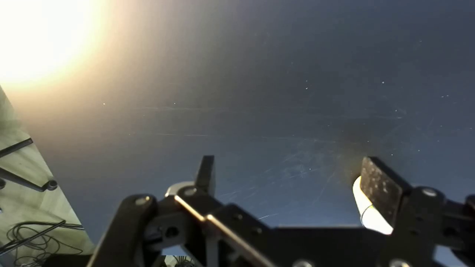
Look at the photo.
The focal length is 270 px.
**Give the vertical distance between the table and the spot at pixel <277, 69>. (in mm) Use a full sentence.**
Relative to the table, the height of the spot at pixel <277, 69> is 0 mm.

